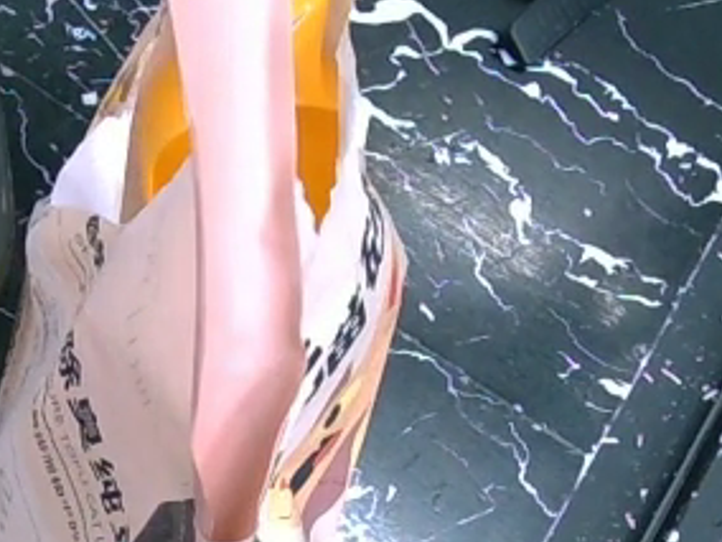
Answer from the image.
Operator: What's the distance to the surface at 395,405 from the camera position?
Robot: about 409 mm
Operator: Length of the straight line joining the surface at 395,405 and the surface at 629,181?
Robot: about 149 mm
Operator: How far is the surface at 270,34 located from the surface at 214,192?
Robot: about 15 mm
